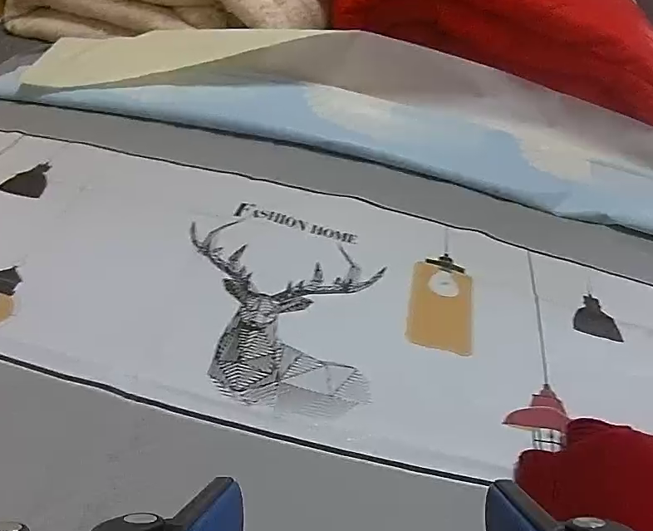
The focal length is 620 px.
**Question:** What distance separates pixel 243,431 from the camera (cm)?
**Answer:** Pixel 243,431 sits 41.4 centimetres from the camera.

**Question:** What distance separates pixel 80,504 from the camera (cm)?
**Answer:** Pixel 80,504 sits 34.7 centimetres from the camera.

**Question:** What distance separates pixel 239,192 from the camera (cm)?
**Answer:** Pixel 239,192 sits 64.2 centimetres from the camera.

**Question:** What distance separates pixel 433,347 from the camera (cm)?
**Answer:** Pixel 433,347 sits 50.7 centimetres from the camera.

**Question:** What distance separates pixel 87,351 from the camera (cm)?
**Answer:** Pixel 87,351 sits 44.6 centimetres from the camera.

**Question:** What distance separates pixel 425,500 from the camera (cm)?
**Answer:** Pixel 425,500 sits 39.0 centimetres from the camera.

